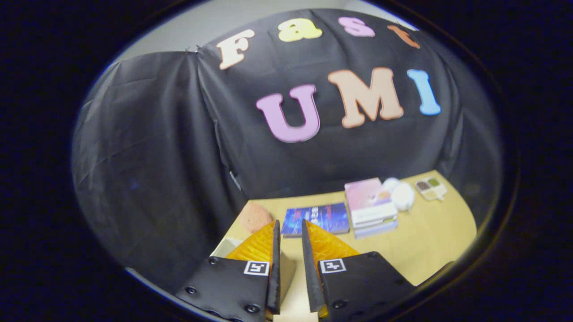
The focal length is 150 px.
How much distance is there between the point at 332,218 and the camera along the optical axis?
1.680ft

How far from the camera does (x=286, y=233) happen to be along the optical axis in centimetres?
49.8

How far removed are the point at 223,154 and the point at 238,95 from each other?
1.370ft

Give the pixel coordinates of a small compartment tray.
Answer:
(431,188)

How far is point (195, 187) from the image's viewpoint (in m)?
0.677

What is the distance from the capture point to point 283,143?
0.777 meters

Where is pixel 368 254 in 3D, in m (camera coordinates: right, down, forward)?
(0.048, 0.062, 0.065)

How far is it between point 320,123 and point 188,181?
2.504 feet

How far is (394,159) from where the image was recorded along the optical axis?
67.3 cm

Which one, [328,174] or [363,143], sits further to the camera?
[328,174]

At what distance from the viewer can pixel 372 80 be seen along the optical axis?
49.9 centimetres

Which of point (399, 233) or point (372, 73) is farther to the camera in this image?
point (372, 73)

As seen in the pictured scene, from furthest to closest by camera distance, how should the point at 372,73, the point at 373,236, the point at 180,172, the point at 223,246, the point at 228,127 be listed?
the point at 228,127, the point at 180,172, the point at 372,73, the point at 373,236, the point at 223,246

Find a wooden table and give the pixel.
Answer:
(429,237)

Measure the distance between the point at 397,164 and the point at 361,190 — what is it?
1.225 ft

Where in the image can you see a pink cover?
(369, 204)

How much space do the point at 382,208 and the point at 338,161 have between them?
15.68 inches

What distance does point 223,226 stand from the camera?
0.799m

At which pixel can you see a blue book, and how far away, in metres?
(329,218), 0.521 metres

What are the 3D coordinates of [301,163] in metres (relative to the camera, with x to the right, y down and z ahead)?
(0.062, -0.021, 0.811)

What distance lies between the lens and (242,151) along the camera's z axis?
0.845m
